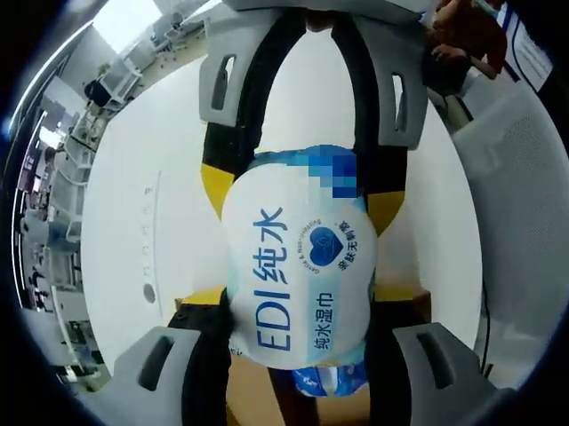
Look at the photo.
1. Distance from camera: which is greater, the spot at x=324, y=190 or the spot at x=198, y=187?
the spot at x=198, y=187
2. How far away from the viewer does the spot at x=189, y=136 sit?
32.4 cm
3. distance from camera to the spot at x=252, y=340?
7.9 cm
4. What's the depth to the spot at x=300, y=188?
8.3 cm
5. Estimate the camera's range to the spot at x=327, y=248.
7.7 cm
